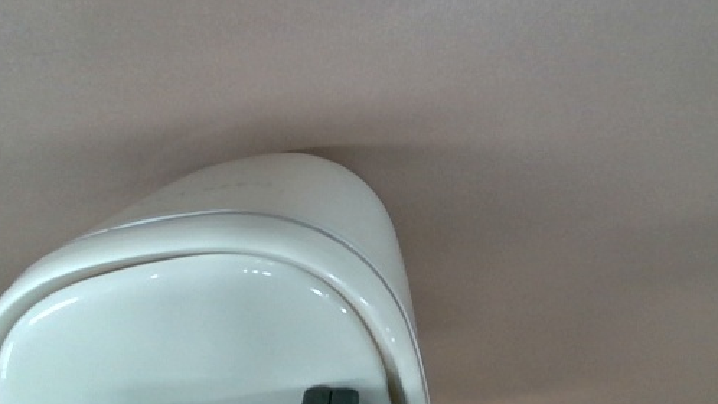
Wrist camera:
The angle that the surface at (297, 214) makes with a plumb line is 3°.
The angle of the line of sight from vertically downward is 17°.
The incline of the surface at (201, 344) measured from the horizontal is 2°.
